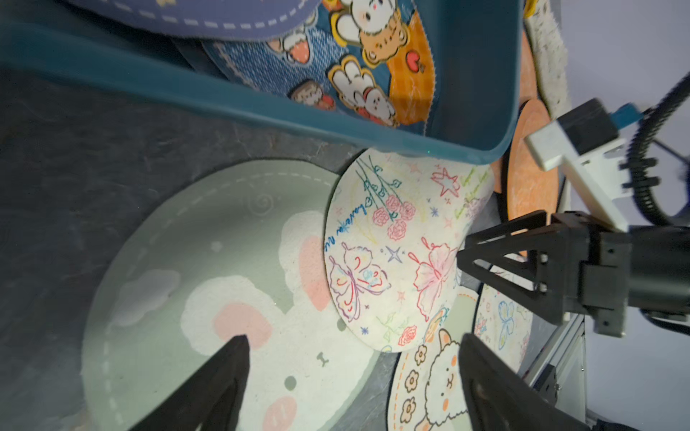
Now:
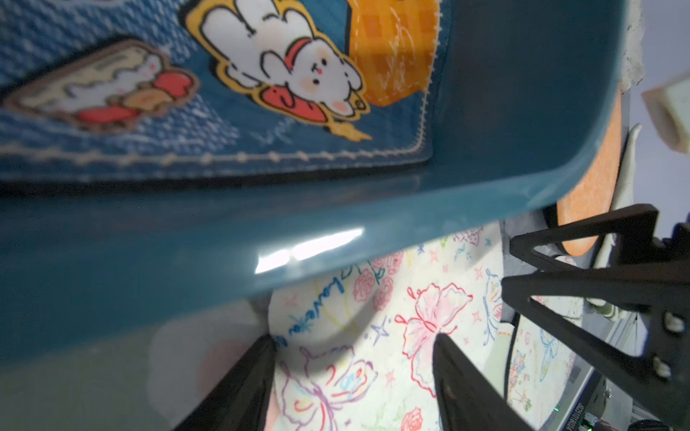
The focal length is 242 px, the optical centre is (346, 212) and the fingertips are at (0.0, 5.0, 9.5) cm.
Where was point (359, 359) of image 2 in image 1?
[375, 264]
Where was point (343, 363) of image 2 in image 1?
[364, 259]
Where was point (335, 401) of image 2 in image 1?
[359, 284]
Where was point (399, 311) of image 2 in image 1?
[413, 250]
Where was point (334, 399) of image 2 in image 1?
[358, 282]
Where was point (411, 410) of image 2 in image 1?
[411, 325]
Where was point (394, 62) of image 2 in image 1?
[410, 104]
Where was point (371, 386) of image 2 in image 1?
[385, 291]
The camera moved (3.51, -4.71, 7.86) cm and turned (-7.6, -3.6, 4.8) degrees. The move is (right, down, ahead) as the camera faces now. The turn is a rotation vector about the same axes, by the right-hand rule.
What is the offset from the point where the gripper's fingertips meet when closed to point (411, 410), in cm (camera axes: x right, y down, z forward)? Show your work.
Same point in image 1: (411, 325)
Lens distortion: small
Corrected for the turn = (411, 325) rotated by (7.6, 3.6, -4.8) degrees = (432, 284)
Shift in y = 284 - 410 = -126 px
Pixels from centre = 284 - 212 = 72 px
Depth = (focal length * move down - pixels from centre * move ahead) / shift = (242 * (-4.71) - 72 * 7.86) / (-126) = (-1139.82 - 565.92) / (-126) = -1705.74 / (-126) = 13.5 cm
Right of the camera ~ 3.6 cm
Down from the camera ~ 10.3 cm
From the fingertips = (right, down, depth) - fingertips = (3.6, 10.3, 13.5) - (0.0, 5.0, 9.5) = (3.6, 5.3, 4.0) cm
Between the fingers? no
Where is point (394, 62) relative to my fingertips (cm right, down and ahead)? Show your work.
Same point in image 1: (410, 104)
Lens distortion: small
Corrected for the turn = (410, 104) rotated by (7.6, 3.6, -4.8) degrees = (420, 54)
Shift in x = 420 - 394 = 26 px
Pixels from centre = 420 - 346 = 74 px
Depth = (focal length * move right - pixels from centre * move ahead) / shift = (242 * 3.51 - 74 * 7.86) / 26 = (849.42 - 581.64) / 26 = 267.78 / 26 = 10.3 cm
Right of the camera ~ 2.0 cm
Down from the camera ~ -6.0 cm
From the fingertips = (right, down, depth) - fingertips = (2.0, -6.0, 10.3) - (0.0, 5.0, 9.5) = (2.0, -11.0, 0.8) cm
Between the fingers? no
